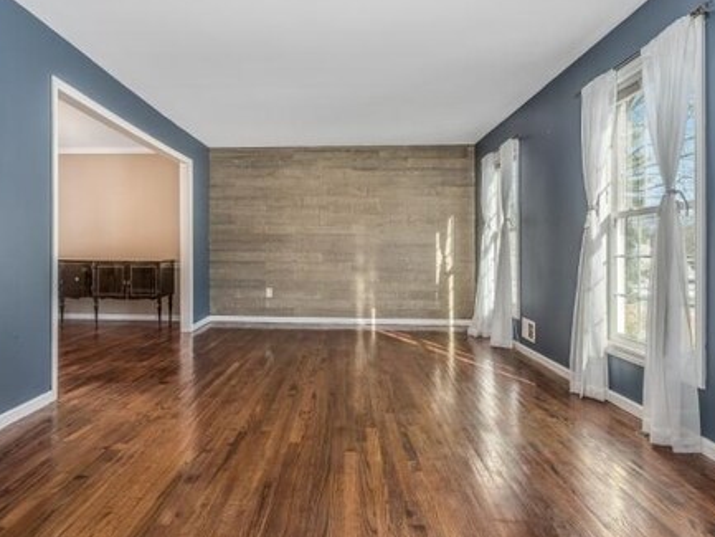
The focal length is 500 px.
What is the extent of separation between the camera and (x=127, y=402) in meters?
3.22

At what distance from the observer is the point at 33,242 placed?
2.99 metres

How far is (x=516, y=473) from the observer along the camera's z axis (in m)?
2.35

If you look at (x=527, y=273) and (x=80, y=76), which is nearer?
(x=80, y=76)

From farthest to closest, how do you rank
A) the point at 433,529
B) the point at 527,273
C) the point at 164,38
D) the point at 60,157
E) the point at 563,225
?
the point at 60,157
the point at 527,273
the point at 563,225
the point at 164,38
the point at 433,529

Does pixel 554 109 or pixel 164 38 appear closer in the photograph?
pixel 164 38

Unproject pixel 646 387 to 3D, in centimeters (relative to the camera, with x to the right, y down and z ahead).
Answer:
(158, 65, 290)

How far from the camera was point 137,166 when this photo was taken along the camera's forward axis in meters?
7.10

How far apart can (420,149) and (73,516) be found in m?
6.21

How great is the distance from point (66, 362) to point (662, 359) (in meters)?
4.56

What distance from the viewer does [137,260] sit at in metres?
6.93

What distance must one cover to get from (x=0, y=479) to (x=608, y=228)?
3.82m

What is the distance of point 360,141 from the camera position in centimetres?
682

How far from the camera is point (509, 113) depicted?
5582 mm

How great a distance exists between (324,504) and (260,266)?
17.7ft

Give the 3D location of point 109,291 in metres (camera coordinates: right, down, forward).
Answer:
(-3.32, 0.31, 6.38)

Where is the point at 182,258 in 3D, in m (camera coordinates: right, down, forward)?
(-2.31, -0.13, 6.34)

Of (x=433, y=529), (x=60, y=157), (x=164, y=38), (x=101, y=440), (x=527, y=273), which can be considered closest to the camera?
(x=433, y=529)

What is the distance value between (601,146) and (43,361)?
4014 mm

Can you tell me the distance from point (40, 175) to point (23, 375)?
1.27 m

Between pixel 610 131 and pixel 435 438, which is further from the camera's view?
pixel 610 131

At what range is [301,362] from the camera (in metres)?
4.60

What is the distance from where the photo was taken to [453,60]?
3954 mm
